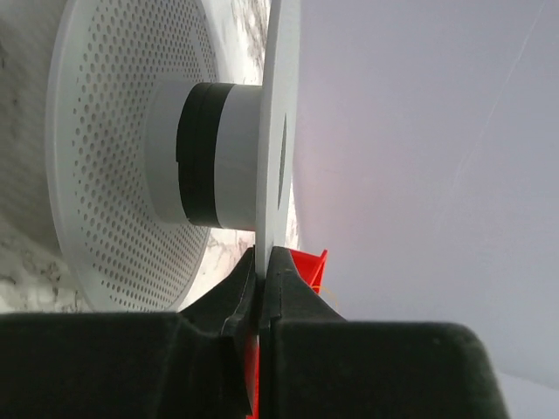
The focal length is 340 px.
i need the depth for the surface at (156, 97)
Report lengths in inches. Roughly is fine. Approximately 6 in
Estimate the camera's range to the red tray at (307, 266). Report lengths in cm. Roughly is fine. Approximately 46 cm
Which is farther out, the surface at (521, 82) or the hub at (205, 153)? The surface at (521, 82)
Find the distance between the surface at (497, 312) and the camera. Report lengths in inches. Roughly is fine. Approximately 27 in
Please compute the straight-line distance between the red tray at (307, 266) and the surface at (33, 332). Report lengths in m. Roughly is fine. Approximately 0.44 m
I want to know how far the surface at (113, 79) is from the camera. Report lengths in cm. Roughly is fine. Approximately 13 cm
